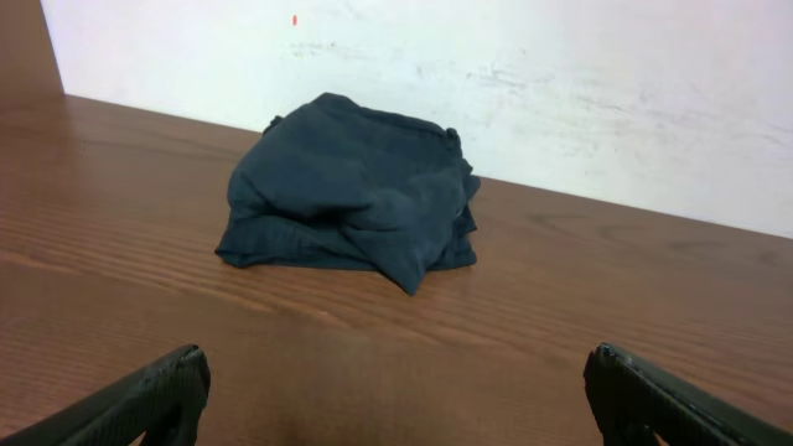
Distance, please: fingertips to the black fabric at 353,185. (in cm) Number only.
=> 26.3
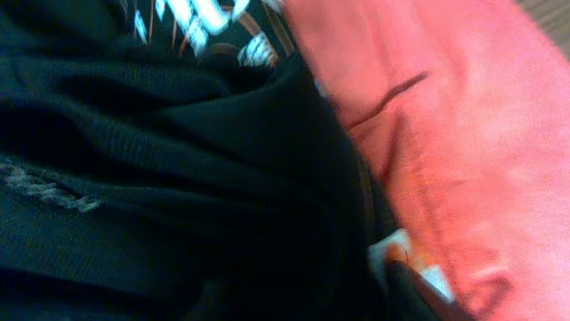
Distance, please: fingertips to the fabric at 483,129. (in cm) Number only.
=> 9.9
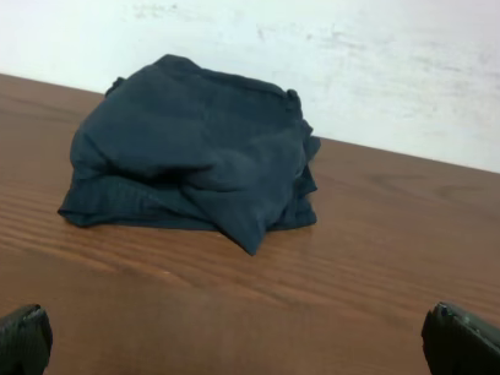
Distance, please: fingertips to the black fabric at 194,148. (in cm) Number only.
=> 26.1
